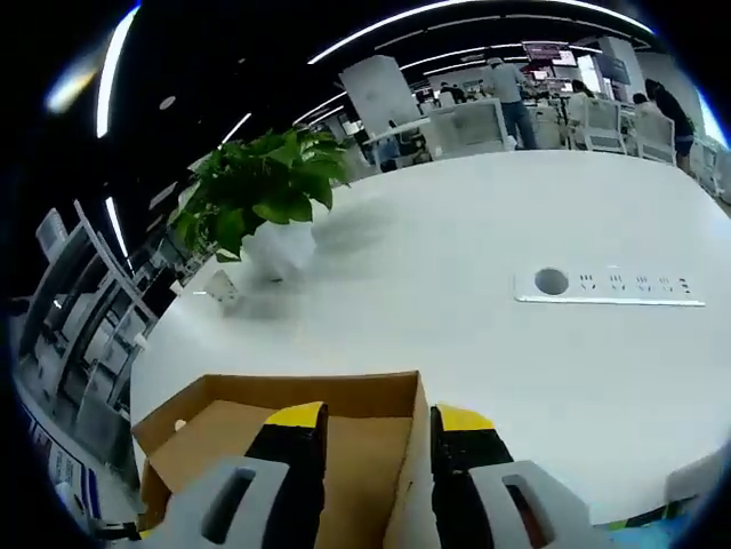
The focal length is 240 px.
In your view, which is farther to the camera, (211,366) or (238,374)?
(211,366)

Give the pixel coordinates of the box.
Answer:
(331,440)

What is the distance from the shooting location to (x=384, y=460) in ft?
0.469

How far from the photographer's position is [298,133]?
34.4 centimetres

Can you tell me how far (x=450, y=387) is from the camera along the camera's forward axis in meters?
0.190

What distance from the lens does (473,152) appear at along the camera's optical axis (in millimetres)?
1279

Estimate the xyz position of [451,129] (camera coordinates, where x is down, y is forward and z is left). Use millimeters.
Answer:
(-1033, 1209, -459)

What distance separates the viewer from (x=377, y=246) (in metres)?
0.419

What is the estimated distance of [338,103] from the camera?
3972 millimetres

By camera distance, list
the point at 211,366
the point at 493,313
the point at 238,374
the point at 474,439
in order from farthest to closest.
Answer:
1. the point at 211,366
2. the point at 238,374
3. the point at 493,313
4. the point at 474,439

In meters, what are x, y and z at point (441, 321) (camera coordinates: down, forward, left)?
(0.029, 0.246, -0.066)

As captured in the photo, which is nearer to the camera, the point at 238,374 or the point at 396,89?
the point at 238,374

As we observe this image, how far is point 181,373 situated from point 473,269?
62.6 centimetres

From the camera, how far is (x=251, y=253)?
1.396ft

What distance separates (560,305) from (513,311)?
0.052 meters

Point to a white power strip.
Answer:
[611,286]

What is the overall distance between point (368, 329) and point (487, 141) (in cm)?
151.9

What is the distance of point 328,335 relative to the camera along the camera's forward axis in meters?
0.300

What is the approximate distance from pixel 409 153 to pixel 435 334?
408.4 centimetres
